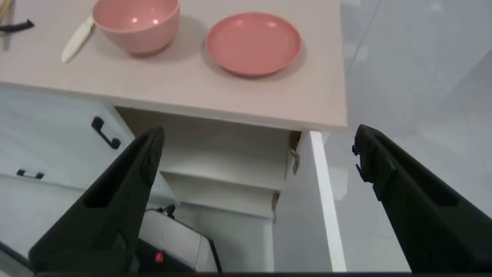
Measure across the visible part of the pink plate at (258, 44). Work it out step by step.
True size ≈ 16.3 cm
Endpoints: (206, 44), (301, 44)
Apparent size = 301 − 206 = 95 px
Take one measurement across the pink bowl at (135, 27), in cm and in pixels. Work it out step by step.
True size ≈ 11.8 cm
Endpoints: (98, 27), (177, 27)
Apparent size = 177 − 98 = 79 px
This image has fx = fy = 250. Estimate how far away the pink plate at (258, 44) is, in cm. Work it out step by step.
Distance = focal length × true size ÷ apparent size = 250 × 16.3 ÷ 95 = 42.9 cm
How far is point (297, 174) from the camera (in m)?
0.453
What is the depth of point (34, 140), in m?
0.672
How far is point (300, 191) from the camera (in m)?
0.442
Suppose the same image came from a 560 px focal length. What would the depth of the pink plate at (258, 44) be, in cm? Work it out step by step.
Distance = focal length × true size ÷ apparent size = 560 × 16.3 ÷ 95 = 96.1 cm
